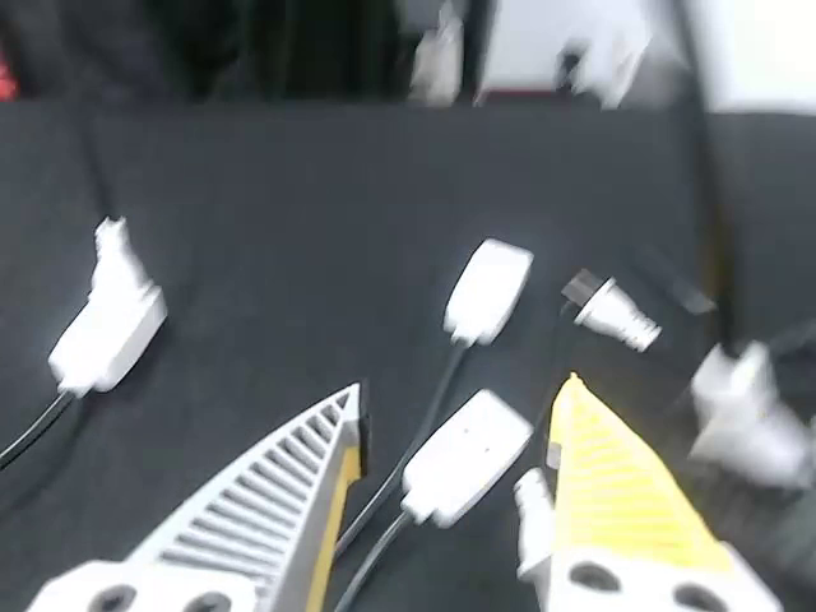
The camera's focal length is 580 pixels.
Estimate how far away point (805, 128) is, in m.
0.47
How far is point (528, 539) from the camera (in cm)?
23.0
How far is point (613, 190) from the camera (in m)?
0.40
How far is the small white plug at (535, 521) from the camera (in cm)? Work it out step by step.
True size ≈ 3.8 cm
Edges: (533, 468), (537, 564)
Apparent size = √((537 - 533)² + (564 - 468)²) = 96 px
Distance from the camera = focal length × true size / apparent size = 580 × 3.8 / 96 = 23.0 cm
